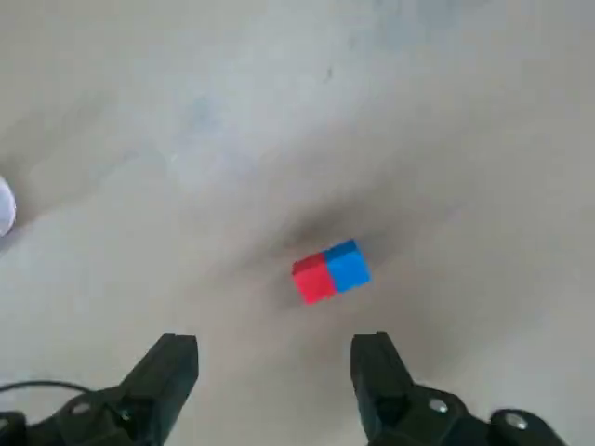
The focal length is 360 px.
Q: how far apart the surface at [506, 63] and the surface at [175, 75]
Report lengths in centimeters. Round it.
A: I get 31 centimeters.
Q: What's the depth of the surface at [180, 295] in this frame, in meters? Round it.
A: The camera is 0.39 meters from the surface at [180, 295].
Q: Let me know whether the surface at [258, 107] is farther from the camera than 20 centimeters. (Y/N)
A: Y.
